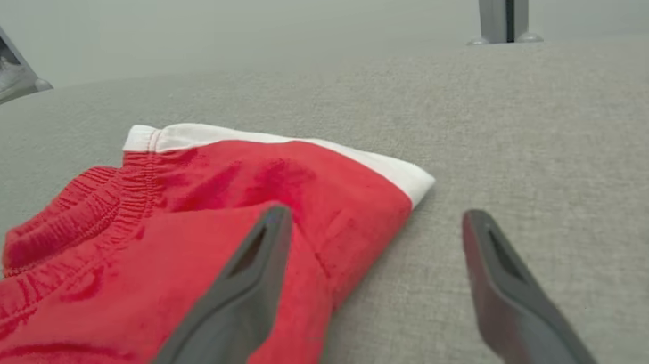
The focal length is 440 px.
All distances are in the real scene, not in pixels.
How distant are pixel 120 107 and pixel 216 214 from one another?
0.29 meters

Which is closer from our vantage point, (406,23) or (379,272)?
(379,272)

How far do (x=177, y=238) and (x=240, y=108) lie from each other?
176 millimetres

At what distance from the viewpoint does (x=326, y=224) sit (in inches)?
6.57

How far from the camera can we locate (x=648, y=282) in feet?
0.44

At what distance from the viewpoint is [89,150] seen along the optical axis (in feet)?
1.16

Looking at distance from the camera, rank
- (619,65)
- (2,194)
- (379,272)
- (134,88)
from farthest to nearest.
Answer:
(134,88)
(2,194)
(619,65)
(379,272)

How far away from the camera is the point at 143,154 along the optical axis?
21.6 cm

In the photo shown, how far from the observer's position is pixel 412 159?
224mm

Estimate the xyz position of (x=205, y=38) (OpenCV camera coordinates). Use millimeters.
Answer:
(-199, -244, 777)

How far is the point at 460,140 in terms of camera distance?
22.7 cm

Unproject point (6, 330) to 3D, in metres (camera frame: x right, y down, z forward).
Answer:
(-0.117, 0.055, 0.171)

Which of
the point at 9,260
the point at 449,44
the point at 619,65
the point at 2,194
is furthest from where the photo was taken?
the point at 449,44

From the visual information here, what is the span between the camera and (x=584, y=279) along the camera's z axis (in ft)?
0.47

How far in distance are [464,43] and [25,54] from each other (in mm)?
927

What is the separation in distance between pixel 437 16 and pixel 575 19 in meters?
0.18

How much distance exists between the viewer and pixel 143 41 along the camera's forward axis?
2.754 feet

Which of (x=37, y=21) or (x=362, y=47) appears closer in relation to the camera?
(x=362, y=47)

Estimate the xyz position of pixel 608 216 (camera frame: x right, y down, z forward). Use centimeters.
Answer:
(11.3, 1.4, 16.0)

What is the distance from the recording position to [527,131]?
217mm

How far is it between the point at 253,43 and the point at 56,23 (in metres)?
0.43

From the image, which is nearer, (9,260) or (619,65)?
(9,260)

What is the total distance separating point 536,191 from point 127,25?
835 mm
